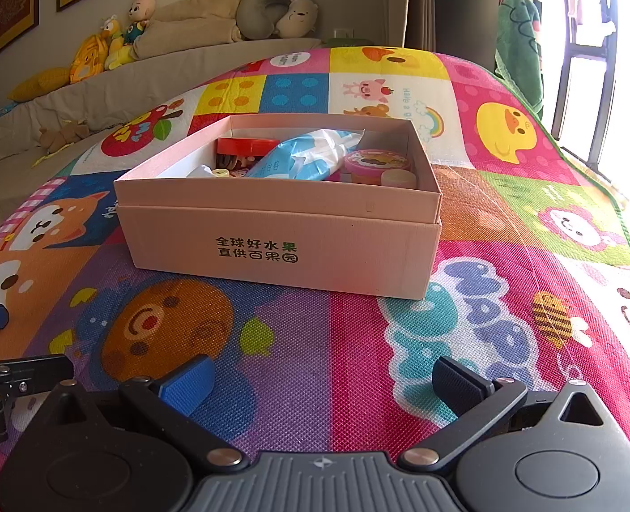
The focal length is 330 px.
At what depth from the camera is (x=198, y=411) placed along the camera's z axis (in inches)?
5.21

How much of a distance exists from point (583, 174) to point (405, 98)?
12.82 inches

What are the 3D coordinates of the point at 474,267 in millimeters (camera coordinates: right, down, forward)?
(112, 7, 216)

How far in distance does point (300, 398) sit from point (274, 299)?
6.8 cm

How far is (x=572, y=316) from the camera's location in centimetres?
17.1

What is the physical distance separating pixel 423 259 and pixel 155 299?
0.538ft

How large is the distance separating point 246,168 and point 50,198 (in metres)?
0.313

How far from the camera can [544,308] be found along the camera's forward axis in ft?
0.582

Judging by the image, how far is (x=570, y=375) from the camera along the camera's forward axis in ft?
0.437

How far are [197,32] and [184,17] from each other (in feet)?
0.440

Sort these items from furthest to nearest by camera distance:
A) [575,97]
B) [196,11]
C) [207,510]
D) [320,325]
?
[575,97] → [196,11] → [320,325] → [207,510]

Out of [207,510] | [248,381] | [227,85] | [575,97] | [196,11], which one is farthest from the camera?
[575,97]

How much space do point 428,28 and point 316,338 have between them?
87.4 centimetres

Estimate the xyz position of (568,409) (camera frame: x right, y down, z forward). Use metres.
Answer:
(0.070, 0.041, 0.065)

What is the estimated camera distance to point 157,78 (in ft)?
3.578

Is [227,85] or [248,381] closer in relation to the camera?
[248,381]

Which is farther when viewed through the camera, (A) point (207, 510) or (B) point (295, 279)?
(B) point (295, 279)

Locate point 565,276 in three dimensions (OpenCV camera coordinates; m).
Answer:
(0.199, 0.013, 0.210)

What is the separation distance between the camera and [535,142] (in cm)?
44.1

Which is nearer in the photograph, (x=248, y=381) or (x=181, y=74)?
(x=248, y=381)

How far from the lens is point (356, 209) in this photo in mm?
166

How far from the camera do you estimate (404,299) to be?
0.190 metres

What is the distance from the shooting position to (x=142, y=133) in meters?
0.436
